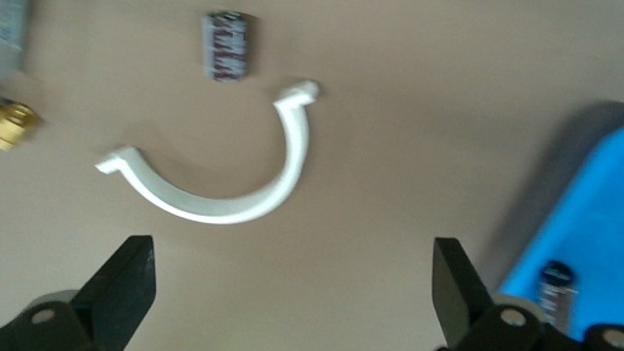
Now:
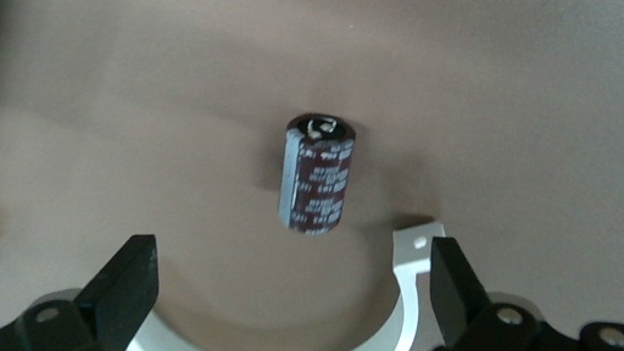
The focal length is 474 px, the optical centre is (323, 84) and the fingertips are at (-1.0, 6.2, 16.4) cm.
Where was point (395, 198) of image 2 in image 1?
[283, 65]
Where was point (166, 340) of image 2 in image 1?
[154, 180]
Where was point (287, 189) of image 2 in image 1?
[206, 53]
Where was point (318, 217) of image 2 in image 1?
[228, 70]
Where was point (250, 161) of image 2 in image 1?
[192, 46]
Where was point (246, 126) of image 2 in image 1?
[187, 22]
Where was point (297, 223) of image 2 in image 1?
[215, 74]
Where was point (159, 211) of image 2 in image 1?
[141, 84]
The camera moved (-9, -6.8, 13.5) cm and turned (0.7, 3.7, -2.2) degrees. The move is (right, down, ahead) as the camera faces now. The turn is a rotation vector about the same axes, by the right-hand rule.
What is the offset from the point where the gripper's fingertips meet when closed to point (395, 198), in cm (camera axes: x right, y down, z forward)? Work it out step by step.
In image 1: (283, 65)
Lens distortion: small
Without the rotation = (283, 65) rotated by (-0.7, -3.7, 2.2) degrees = (253, 69)
Disparity in x = 253 - 395 = -142 px
Pixels from centre = 253 - 323 = -70 px
Depth = (focal length × move right - pixels from centre × move ahead) / disparity = (474 × (-9) - (-70) × 13.5) / (-142) = (-4266 - (-945)) / (-142) = -3321 / (-142) = 23.4 cm
Right of the camera = (x - centre x) × depth / focal length = (395 - 323) × 23.4 / 474 = 3.6 cm
Down from the camera = (y - centre y) × depth / focal length = (198 - 84) × 23.4 / 474 = 5.6 cm
From the fingertips = (right, down, depth) - fingertips = (3.6, 5.6, 23.4) - (-1.0, 6.2, 16.4) = (4.6, -0.6, 7.0) cm
Between the fingers? no
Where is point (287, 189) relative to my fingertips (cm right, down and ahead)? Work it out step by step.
In image 1: (206, 53)
Lens distortion: small
Without the rotation = (206, 53) rotated by (-0.7, -3.7, 2.2) degrees = (174, 53)
Disparity in y = 53 - 189 = -136 px
Pixels from centre = 53 - 84 = -31 px
Depth = (focal length × move down - pixels from centre × move ahead) / disparity = (474 × (-6.8) - (-31) × 13.5) / (-136) = (-3223.2 - (-418.5)) / (-136) = -2804.7 / (-136) = 20.6 cm
Right of the camera = (x - centre x) × depth / focal length = (287 - 323) × 20.6 / 474 = -1.6 cm
Down from the camera = (y - centre y) × depth / focal length = (189 - 84) × 20.6 / 474 = 4.6 cm
From the fingertips = (right, down, depth) - fingertips = (-1.6, 4.6, 20.6) - (-1.0, 6.2, 16.4) = (-0.6, -1.6, 4.2) cm
Between the fingers? no
